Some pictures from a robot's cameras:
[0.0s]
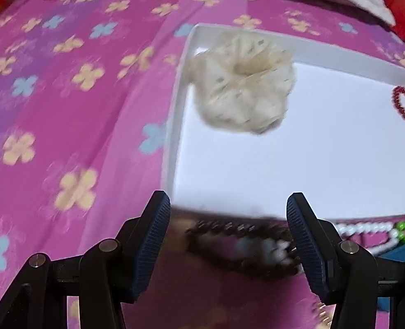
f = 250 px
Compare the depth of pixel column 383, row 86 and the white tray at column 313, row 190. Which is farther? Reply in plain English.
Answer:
Given pixel column 383, row 86 and the white tray at column 313, row 190, the farther one from the lens is pixel column 383, row 86.
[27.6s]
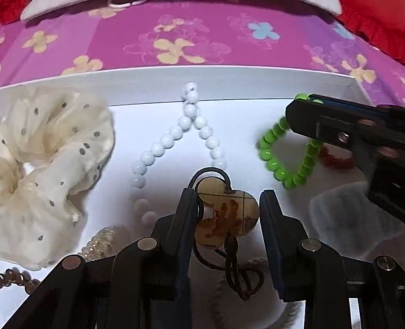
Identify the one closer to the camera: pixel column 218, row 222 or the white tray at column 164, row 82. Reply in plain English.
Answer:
Of pixel column 218, row 222 and the white tray at column 164, row 82, the one in front from the camera's view is pixel column 218, row 222.
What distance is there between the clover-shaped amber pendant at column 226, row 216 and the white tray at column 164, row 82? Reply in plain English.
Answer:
The real-world distance between the clover-shaped amber pendant at column 226, row 216 and the white tray at column 164, row 82 is approximately 0.109 m.
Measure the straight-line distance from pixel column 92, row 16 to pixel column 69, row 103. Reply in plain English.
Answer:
The estimated distance from pixel column 69, row 103 to pixel column 92, row 16 is 0.163 m.
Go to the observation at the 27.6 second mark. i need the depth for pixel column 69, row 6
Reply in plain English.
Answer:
The distance from the camera to pixel column 69, row 6 is 0.244 m.
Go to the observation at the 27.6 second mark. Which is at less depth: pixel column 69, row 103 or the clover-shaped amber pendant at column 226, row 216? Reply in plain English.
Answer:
Of the clover-shaped amber pendant at column 226, row 216 and pixel column 69, row 103, the one nearer the lens is the clover-shaped amber pendant at column 226, row 216.
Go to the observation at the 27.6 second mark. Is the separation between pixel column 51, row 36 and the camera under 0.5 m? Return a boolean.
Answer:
True
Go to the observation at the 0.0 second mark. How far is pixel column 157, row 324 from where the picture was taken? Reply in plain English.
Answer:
The depth of pixel column 157, row 324 is 0.145 m.
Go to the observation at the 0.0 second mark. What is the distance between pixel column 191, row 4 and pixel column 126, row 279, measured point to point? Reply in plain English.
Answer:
The distance of pixel column 191, row 4 from pixel column 126, row 279 is about 0.381 m.
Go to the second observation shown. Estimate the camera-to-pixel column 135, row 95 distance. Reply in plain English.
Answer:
Relative to the camera, pixel column 135, row 95 sits at a depth of 0.183 m.
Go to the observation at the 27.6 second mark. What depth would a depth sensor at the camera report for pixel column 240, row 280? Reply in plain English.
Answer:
The z-distance from the camera to pixel column 240, row 280 is 0.143 m.
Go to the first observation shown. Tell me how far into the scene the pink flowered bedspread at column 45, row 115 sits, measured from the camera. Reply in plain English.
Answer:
The distance between the lens and the pink flowered bedspread at column 45, row 115 is 0.219 m.
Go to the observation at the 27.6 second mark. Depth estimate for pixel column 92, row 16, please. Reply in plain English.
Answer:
In camera coordinates, pixel column 92, row 16 has a depth of 0.241 m.
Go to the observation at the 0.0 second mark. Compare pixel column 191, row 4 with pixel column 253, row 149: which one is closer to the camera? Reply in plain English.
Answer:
Of pixel column 191, row 4 and pixel column 253, row 149, the one in front from the camera's view is pixel column 253, row 149.
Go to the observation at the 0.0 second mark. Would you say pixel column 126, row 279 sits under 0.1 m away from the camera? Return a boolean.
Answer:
True
